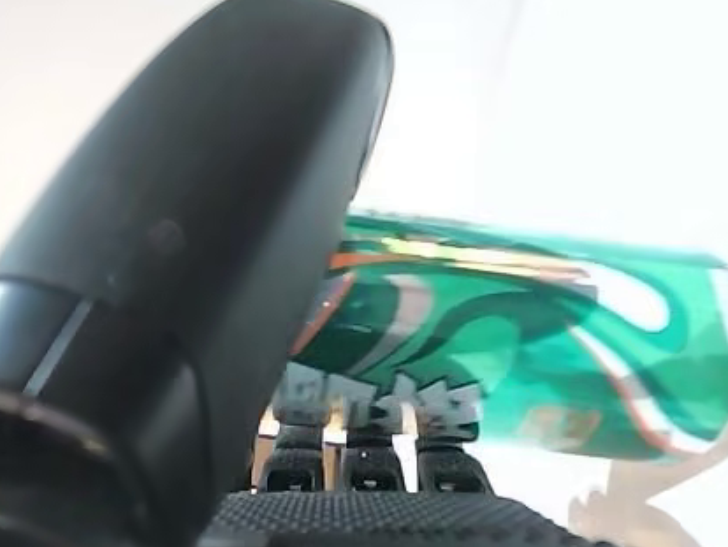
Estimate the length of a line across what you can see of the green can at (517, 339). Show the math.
Physical size: about 5.2 cm
Edge pixels: (506, 437), (530, 237)
Apparent size = sqrt((530 - 506)^2 + (437 - 237)^2) = 201 px
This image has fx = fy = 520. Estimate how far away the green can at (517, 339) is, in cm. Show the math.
Distance = focal length * physical size / apparent size = 520 * 5.2 / 201 = 13.5 cm
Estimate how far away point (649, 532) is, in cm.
16.8
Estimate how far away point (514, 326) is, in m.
0.129
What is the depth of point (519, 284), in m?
0.129
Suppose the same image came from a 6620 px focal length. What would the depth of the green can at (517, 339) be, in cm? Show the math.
Distance = focal length * physical size / apparent size = 6620 * 5.2 / 201 = 171.3 cm
